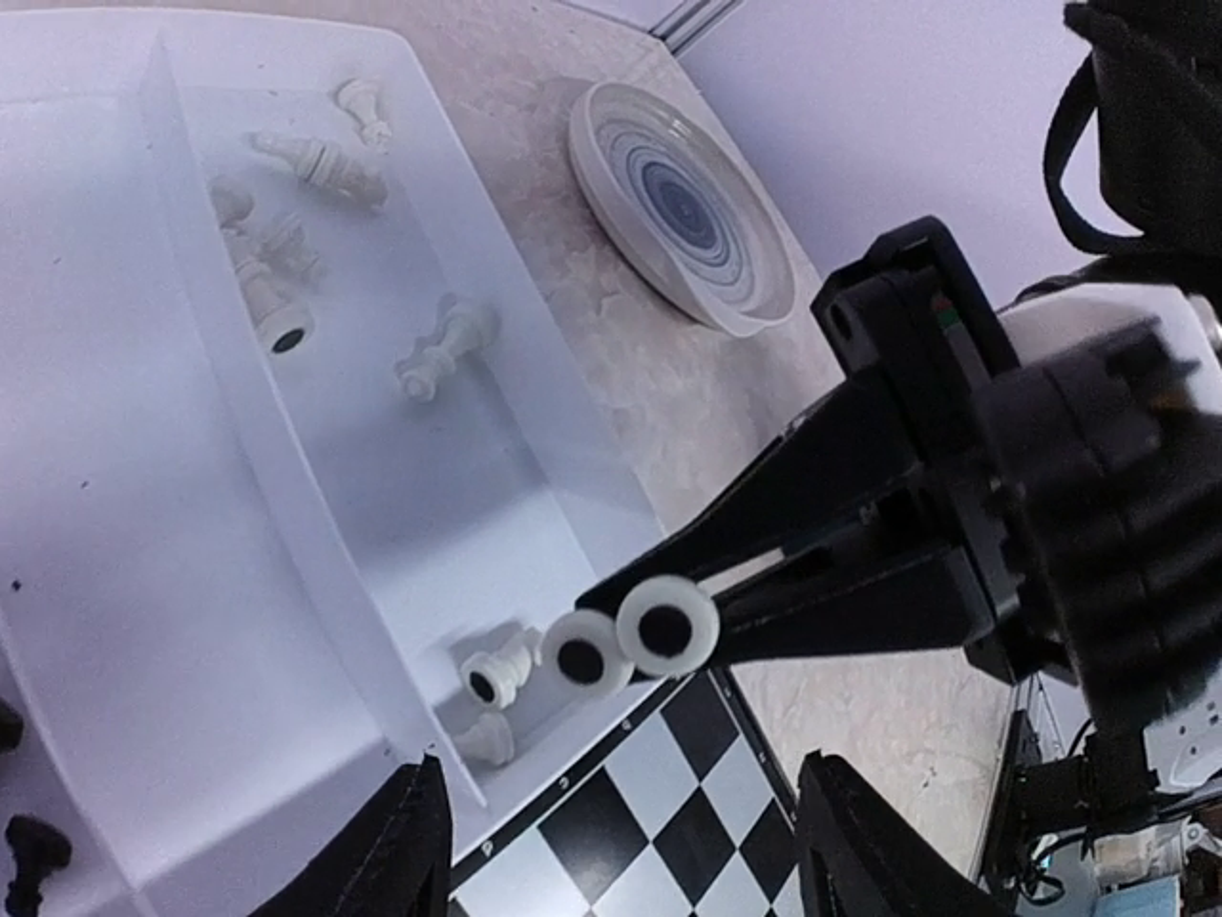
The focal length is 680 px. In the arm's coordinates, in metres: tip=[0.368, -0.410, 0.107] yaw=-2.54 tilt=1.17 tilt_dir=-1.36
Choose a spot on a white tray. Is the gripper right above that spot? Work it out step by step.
White tray: at (260, 553)
Where the gripper would land: (378, 803)
Offset right in the image ≈ -0.043 m
Offset up in the image ≈ 0.059 m
Image right, in the arm's axes = (cos(yaw), sin(yaw)) = (cos(-2.54), sin(-2.54)) = (-0.824, -0.566)
Image up, in the arm's axes = (-sin(yaw), cos(yaw)) = (0.566, -0.824)
Move = offset right · image right + offset up · image up = -0.043 · (-0.824, -0.566) + 0.059 · (0.566, -0.824) = (0.069, -0.024) m
Goal = tip + move = (0.368, -0.410) + (0.069, -0.024) = (0.437, -0.434) m
Distance to move = √(0.069² + (-0.024)²) = 0.073 m
Lined up (within 0.02 m)? 0.073 ≥ 0.02, so no
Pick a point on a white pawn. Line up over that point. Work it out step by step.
White pawn: at (468, 325)
Where the gripper would land: (378, 803)
Offset right in the image ≈ 0.003 m
Offset up in the image ≈ 0.156 m
Image right, in the arm's axes = (cos(yaw), sin(yaw)) = (cos(-2.54), sin(-2.54)) = (-0.824, -0.566)
Image up, in the arm's axes = (-sin(yaw), cos(yaw)) = (0.566, -0.824)
Move = offset right · image right + offset up · image up = 0.003 · (-0.824, -0.566) + 0.156 · (0.566, -0.824) = (0.086, -0.130) m
Goal = tip + move = (0.368, -0.410) + (0.086, -0.130) = (0.454, -0.540) m
Distance to move = √(0.086² + (-0.130)²) = 0.156 m
Lined up before moving (within 0.02 m)? 0.156 ≥ 0.02, so no
